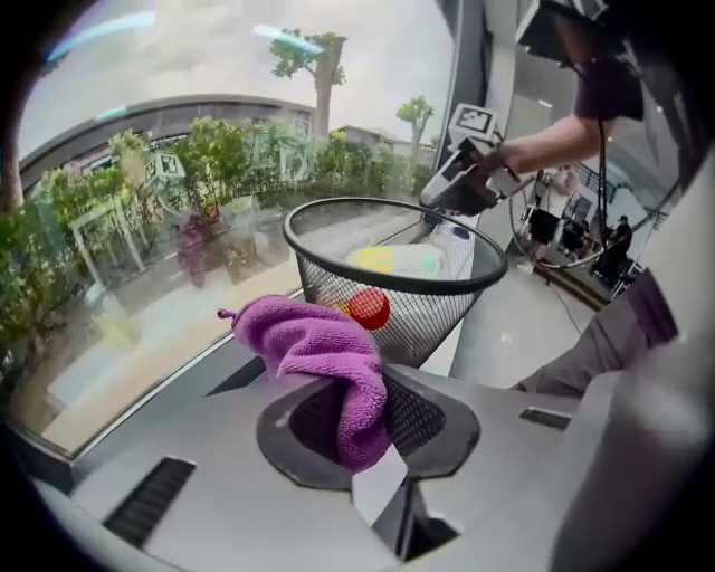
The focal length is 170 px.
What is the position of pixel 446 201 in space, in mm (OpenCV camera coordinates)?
(141, -141, 247)

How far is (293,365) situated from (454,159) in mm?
308

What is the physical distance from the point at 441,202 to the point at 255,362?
41.7 cm

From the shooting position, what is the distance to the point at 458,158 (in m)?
0.19

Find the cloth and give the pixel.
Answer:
[325,359]

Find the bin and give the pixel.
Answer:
[436, 314]

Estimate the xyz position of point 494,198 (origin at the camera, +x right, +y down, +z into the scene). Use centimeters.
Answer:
(21.9, -14.5, 21.7)

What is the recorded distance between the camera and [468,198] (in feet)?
0.77

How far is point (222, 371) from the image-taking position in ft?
0.71

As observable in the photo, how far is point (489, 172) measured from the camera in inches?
7.38

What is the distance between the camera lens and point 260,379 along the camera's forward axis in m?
0.26

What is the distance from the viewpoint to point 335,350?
0.321ft

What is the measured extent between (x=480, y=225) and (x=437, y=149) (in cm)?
115.6

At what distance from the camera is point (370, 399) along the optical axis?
0.269ft

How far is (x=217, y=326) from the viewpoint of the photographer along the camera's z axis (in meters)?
0.27

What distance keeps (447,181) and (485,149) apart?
0.251 feet
